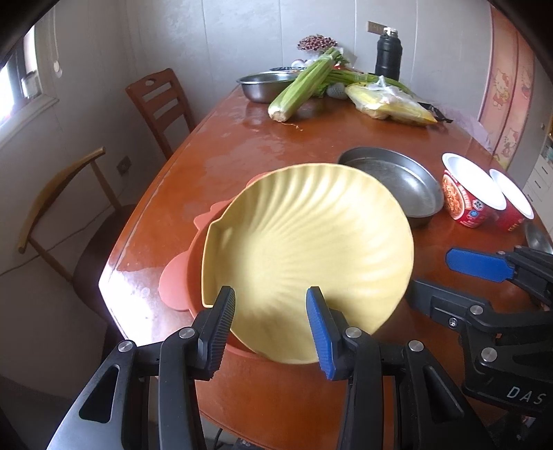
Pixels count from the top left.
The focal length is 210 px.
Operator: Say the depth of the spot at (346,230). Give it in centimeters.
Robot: 14.9 cm
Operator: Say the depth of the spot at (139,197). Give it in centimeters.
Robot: 106.7 cm
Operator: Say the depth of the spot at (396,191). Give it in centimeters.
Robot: 22.5 cm
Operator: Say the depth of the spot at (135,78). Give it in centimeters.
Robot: 79.6 cm
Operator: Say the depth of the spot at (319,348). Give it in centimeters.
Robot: 8.1 cm
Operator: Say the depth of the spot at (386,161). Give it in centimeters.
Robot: 25.8 cm
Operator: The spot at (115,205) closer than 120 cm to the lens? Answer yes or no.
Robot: Yes
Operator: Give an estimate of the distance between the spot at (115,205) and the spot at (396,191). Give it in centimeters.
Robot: 95.6 cm
